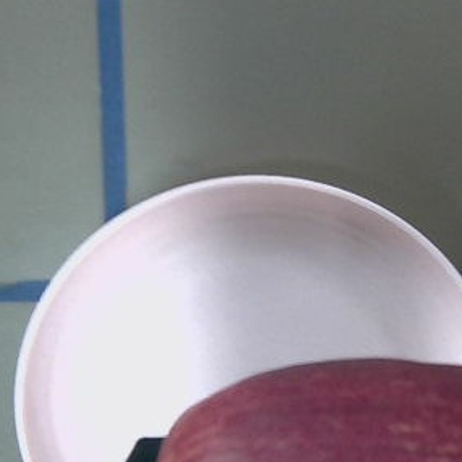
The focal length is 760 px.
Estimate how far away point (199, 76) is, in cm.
30.4
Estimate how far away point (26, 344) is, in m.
0.30
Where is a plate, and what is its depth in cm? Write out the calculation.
Position in the image: (226, 280)
Edges: (15, 392), (435, 248)
Size in pixels = √((435 - 15)² + (392 - 248)²) = 444 px
Actual size ≈ 17.6 cm
Distance from the camera = focal length · actual size / size in pixels = 760 · 17.6 / 444 = 30.1 cm
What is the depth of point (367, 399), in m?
0.12
